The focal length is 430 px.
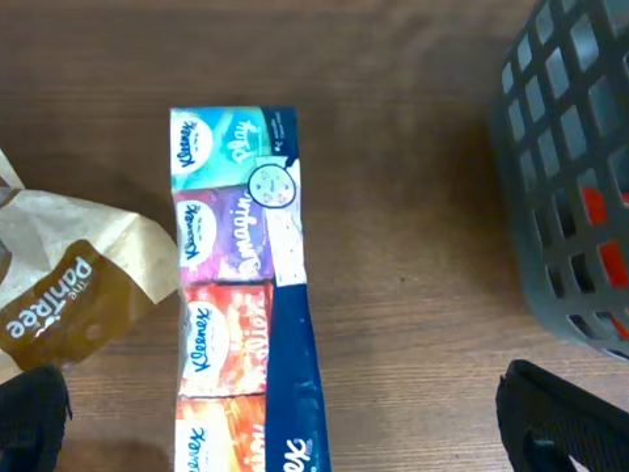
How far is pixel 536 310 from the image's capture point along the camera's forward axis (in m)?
0.279

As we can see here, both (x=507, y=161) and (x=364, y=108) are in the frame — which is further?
(x=364, y=108)

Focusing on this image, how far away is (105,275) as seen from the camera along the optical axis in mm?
234

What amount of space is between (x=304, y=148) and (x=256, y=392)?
178mm

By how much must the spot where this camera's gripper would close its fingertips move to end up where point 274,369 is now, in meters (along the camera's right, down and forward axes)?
(-0.014, 0.030, 0.109)

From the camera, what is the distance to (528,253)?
0.273 m

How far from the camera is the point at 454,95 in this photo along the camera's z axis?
0.340 m

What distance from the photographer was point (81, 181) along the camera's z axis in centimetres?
28.4

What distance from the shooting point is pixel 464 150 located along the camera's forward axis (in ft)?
1.067

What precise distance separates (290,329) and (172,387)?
96 mm

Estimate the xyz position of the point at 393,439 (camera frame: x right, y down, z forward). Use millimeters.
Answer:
(48, 123, 258)

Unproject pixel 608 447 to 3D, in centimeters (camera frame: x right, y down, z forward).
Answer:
(4.6, 3.3, 6.8)

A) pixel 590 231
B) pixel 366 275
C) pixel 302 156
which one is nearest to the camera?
pixel 590 231

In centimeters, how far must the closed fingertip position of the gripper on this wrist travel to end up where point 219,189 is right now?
15.1

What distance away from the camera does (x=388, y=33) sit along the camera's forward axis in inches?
13.84

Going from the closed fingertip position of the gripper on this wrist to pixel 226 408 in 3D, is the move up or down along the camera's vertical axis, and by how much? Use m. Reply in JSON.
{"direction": "down", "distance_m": 0.047}

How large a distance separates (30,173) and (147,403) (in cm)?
17.5

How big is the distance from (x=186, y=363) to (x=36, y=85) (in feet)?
0.810

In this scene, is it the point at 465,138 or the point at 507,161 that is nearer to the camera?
the point at 507,161

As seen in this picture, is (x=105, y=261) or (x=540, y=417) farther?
(x=105, y=261)

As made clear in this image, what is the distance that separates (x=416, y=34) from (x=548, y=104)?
0.158 meters

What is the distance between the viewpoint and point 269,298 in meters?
0.212

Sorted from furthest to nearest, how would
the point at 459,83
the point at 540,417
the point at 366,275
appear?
the point at 459,83 > the point at 366,275 > the point at 540,417

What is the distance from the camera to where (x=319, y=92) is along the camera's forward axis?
327 millimetres

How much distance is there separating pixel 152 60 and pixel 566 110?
0.917 feet

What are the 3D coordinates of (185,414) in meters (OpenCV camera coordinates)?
(-0.060, 0.083, 0.194)

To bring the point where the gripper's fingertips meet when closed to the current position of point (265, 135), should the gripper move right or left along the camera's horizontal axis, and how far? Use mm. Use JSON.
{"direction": "left", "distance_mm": 22}
